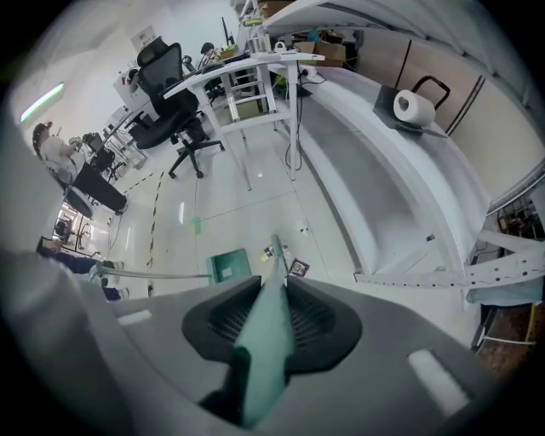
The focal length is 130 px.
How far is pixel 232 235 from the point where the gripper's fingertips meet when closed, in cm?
80.2

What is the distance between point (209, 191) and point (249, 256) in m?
0.671

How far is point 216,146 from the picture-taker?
128.2 cm

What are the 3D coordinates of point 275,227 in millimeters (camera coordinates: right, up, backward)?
(7, -84, -837)

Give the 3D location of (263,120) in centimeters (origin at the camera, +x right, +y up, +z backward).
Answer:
(-5.0, 43.3, -51.1)

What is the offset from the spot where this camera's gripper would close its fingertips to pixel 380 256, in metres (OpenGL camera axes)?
(0.524, -0.151, -0.402)

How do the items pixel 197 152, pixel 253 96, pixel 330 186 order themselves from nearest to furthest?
pixel 253 96 < pixel 330 186 < pixel 197 152

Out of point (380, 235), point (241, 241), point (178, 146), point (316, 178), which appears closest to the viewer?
point (380, 235)

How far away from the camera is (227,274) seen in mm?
745

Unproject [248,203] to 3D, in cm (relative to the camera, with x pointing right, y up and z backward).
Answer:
(-19.4, 8.8, -93.6)

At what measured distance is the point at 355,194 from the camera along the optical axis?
2.125ft

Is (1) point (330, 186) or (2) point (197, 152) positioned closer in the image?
(1) point (330, 186)

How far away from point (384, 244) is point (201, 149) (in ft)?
6.140

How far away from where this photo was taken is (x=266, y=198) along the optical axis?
36.63 inches

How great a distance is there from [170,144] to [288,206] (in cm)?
213.4

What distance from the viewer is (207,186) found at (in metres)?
1.058

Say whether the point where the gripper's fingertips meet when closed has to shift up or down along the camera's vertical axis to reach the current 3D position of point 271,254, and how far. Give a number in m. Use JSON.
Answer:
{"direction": "down", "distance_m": 0.189}

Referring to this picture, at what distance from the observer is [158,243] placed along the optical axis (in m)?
0.893

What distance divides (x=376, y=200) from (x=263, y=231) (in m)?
0.715

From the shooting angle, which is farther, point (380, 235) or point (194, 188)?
point (194, 188)

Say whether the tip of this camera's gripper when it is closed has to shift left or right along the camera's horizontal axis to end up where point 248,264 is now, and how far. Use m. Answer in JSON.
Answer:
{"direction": "left", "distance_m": 0.156}

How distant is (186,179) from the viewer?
1141 millimetres

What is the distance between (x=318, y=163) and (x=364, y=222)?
0.454 m

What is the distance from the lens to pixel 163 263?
0.817 meters

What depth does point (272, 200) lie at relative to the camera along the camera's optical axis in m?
0.919

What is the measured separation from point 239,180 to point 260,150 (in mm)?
381

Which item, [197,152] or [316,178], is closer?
[316,178]
